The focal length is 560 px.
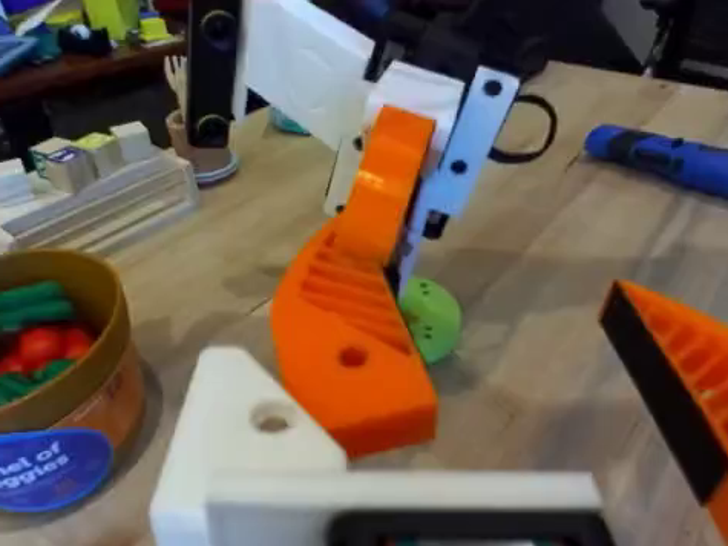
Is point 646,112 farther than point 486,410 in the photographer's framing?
Yes

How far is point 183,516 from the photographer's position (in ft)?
0.298

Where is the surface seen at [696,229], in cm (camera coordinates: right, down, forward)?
(30.6, -4.0, 52.8)

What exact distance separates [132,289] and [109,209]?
95 mm

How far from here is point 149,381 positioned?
384mm

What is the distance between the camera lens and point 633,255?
49.8 cm

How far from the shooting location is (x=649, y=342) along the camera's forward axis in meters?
0.147

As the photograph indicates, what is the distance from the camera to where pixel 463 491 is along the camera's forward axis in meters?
0.086

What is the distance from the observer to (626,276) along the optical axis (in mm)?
474

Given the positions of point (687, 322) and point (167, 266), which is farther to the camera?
point (167, 266)

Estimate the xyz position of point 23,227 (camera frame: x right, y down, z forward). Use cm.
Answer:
(-29.0, -3.8, 46.5)

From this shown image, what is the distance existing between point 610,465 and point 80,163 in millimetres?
480

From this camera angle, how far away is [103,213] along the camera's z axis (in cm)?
50.9

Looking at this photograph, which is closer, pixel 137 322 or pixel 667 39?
pixel 137 322

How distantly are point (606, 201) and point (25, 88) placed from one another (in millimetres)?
1293

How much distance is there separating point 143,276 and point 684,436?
17.44 inches

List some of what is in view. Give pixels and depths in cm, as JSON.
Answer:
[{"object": "wedge", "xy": [350, 353], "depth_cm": 14.0}, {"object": "holder", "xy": [250, 439], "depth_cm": 10.3}]

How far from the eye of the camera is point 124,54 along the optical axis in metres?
1.395
